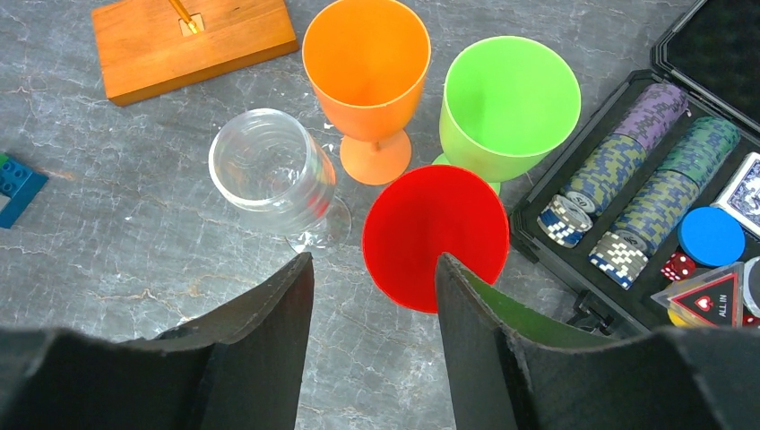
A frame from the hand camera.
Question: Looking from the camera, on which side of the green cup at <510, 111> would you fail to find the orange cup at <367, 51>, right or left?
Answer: right

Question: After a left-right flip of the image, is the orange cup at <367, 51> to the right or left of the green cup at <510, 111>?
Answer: right

